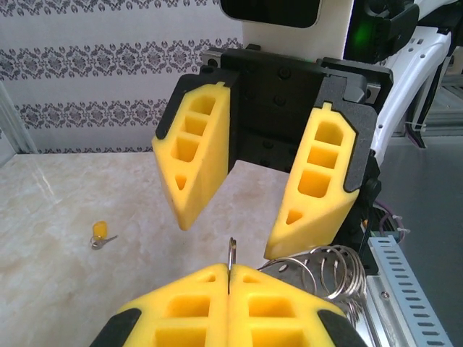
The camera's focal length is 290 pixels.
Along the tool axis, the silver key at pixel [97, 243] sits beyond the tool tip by 30.5 centimetres.
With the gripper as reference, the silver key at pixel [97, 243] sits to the left.
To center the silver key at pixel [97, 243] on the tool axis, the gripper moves 22.0 centimetres to the left and 23.9 centimetres down.
